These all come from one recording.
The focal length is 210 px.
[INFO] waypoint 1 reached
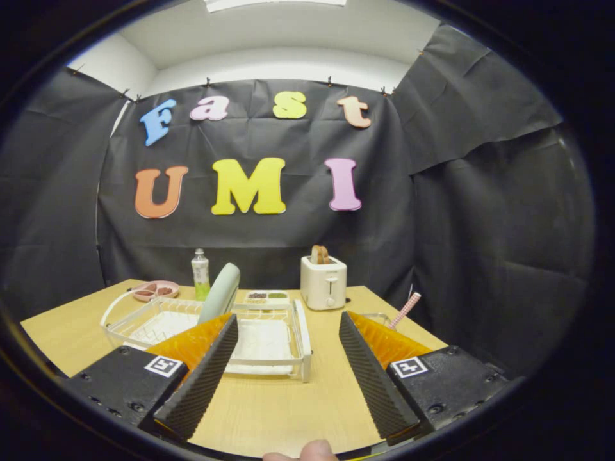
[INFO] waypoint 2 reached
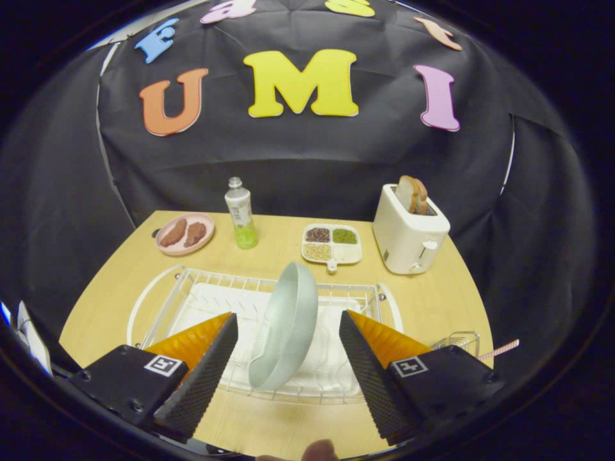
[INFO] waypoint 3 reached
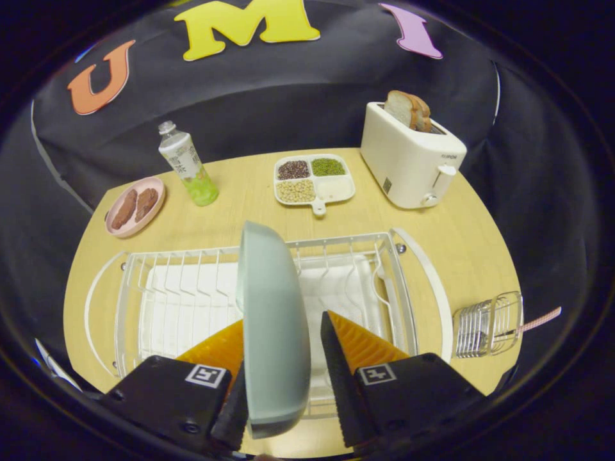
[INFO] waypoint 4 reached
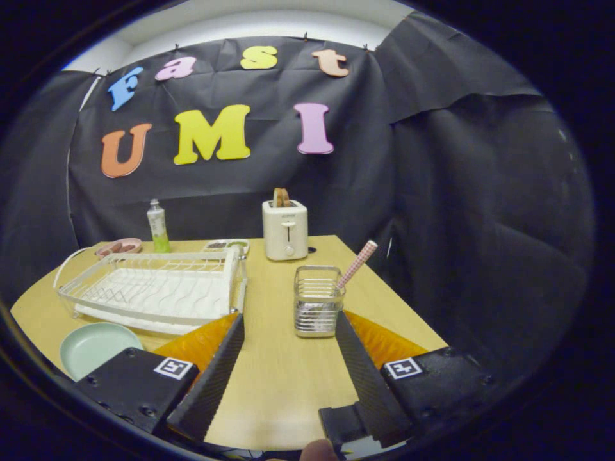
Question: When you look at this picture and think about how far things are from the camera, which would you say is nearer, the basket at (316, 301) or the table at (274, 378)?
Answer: table

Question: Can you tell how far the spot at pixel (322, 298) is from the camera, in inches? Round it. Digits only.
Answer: 10

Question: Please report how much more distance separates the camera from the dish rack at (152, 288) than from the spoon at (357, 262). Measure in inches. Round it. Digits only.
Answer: 3

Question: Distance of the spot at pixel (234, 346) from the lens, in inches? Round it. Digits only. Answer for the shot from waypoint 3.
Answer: 4

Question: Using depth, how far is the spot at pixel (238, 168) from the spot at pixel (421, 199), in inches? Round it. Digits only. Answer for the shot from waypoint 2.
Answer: 23

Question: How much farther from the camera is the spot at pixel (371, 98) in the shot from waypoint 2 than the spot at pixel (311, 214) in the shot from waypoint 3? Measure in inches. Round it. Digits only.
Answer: 4

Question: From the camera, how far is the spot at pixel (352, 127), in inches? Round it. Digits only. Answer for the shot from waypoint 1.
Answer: 41

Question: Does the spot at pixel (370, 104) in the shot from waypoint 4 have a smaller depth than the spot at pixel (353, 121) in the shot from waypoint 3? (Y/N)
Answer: N

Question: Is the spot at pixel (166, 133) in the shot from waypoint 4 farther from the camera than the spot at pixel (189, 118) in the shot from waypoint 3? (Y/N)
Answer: Y

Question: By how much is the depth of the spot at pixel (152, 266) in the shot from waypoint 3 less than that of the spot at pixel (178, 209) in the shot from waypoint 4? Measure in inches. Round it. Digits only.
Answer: 19

